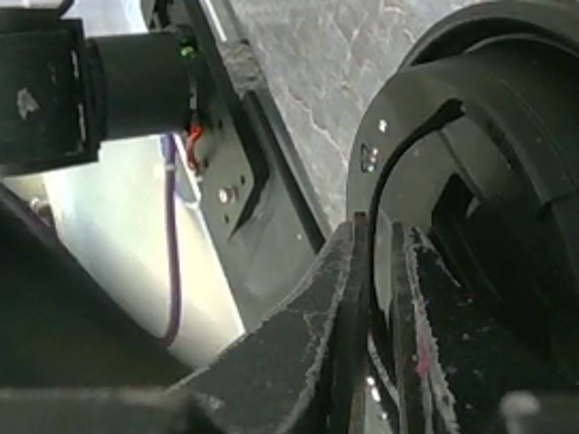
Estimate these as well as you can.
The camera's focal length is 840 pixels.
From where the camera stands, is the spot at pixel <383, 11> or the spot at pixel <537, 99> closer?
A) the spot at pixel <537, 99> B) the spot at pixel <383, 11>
A
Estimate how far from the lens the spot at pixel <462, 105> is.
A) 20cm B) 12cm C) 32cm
B
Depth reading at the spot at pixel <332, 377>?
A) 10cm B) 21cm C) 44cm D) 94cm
A
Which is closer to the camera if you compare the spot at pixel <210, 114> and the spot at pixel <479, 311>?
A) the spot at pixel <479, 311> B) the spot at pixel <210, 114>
A
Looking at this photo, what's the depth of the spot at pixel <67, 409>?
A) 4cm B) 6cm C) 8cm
A
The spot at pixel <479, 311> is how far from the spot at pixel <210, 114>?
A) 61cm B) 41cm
B
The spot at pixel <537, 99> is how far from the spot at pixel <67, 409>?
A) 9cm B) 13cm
A
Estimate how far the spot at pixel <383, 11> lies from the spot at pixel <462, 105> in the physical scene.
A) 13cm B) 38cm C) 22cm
C
